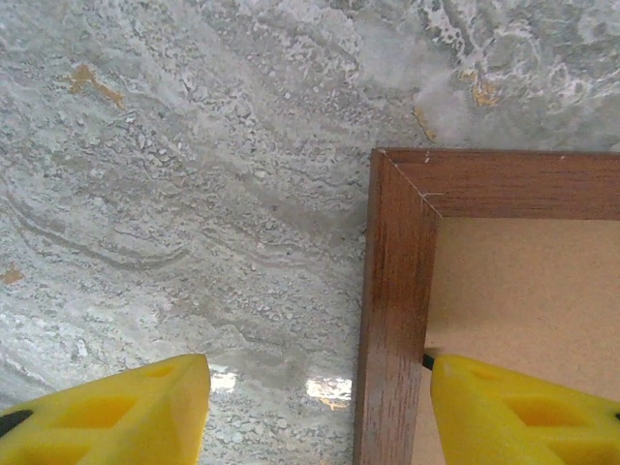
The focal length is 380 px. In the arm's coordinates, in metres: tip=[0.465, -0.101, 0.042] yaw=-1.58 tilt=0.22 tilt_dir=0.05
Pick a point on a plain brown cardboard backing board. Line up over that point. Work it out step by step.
Plain brown cardboard backing board: at (526, 293)
Going straight down, the gripper lands at: (321, 333)
Error right in the image: about 0.059 m
Error up in the image: about 0.014 m
Image right, in the arm's axes = (cos(yaw), sin(yaw)) = (cos(-1.58), sin(-1.58)) = (-0.009, -1.000)
Image up, in the arm's axes = (-sin(yaw), cos(yaw)) = (1.000, -0.009)
Move = error right * image right + error up * image up = 0.059 * (-0.009, -1.000) + 0.014 * (1.000, -0.009) = (0.013, -0.059) m
New position = tip + move = (0.465, -0.101) + (0.013, -0.059) = (0.478, -0.160) m
Length of the move = sqrt(0.013^2 + (-0.059)^2) = 0.060 m
Lined up before moving (within 0.02 m)? 0.060 >= 0.02, so no
